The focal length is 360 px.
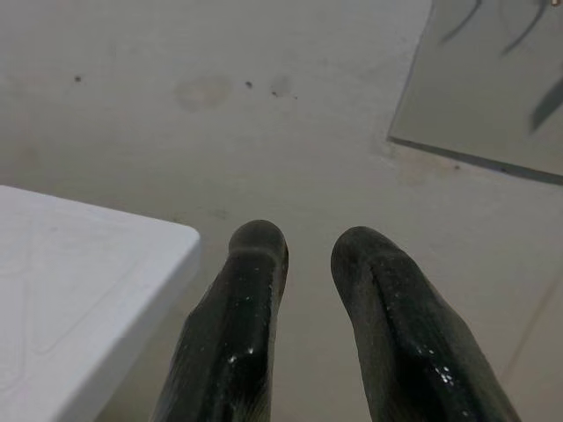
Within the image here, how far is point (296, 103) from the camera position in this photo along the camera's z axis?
16.65 inches

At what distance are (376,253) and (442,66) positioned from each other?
0.37m

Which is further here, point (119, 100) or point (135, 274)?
point (119, 100)

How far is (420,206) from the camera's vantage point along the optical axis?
44.0cm

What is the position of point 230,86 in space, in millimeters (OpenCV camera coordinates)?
(-67, -145, 429)

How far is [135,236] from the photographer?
12.69 inches

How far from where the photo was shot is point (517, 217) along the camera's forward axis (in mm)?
421

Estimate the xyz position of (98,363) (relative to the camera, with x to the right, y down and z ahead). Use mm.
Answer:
(-106, 89, 201)

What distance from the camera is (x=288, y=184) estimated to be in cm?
46.4

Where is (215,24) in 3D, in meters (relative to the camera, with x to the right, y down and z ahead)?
(-0.079, -0.207, 0.404)

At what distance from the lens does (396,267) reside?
0.07m

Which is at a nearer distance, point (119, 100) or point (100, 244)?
point (100, 244)

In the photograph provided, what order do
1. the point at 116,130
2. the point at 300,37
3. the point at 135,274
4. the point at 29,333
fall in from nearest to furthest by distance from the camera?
1. the point at 29,333
2. the point at 135,274
3. the point at 300,37
4. the point at 116,130

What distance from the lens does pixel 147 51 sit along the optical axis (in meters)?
0.43

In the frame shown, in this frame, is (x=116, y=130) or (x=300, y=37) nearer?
(x=300, y=37)

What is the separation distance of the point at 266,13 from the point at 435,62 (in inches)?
7.39

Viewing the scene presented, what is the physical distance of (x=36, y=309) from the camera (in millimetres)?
231

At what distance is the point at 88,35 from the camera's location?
435mm

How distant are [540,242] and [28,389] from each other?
50.5cm

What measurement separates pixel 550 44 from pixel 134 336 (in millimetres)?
442

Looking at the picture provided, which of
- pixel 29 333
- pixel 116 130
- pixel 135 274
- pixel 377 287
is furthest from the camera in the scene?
pixel 116 130

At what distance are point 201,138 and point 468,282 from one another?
395mm

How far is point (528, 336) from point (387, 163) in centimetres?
31.0
